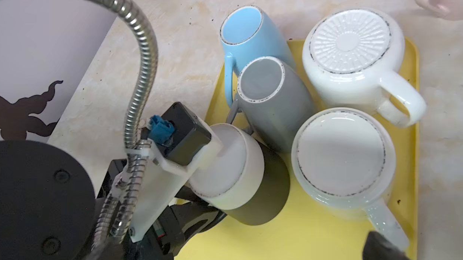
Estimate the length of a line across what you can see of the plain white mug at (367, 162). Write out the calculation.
Real size ≈ 6.9 cm
Endpoints: (340, 209), (386, 131)
Apparent size = √((386 − 340)² + (209 − 131)²) = 91 px
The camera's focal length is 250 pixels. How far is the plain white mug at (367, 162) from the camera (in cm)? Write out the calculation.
Distance from the camera = focal length × real size ÷ apparent size = 250 × 6.9 ÷ 91 = 19.0 cm
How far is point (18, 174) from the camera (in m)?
0.098
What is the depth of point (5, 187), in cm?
9.4
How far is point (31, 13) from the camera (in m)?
0.596
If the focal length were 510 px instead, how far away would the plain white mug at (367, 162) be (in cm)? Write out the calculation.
Distance from the camera = focal length × real size ÷ apparent size = 510 × 6.9 ÷ 91 = 38.7 cm
